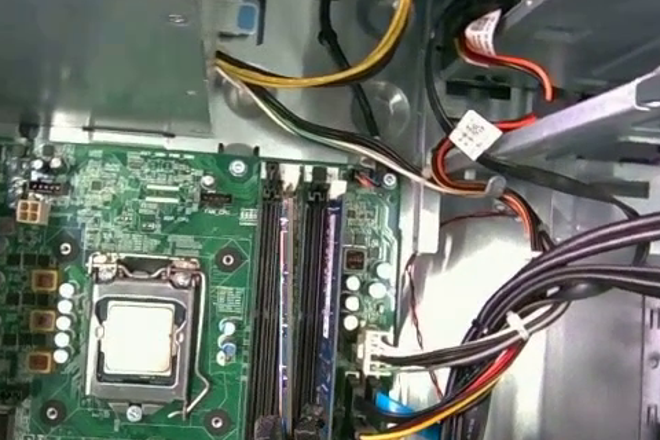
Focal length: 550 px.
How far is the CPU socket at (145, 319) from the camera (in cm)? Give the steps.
Real span ≈ 6.8 cm
Endpoints: (141, 406), (148, 256)
Span in pixels = sqrt((148 - 141)^2 + (406 - 256)^2) = 150 px
Depth = focal length * real span / span in pixels = 550 * 6.8 / 150 = 24.9 cm
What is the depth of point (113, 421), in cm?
25.0
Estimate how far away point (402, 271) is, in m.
0.272
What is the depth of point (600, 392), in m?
0.285
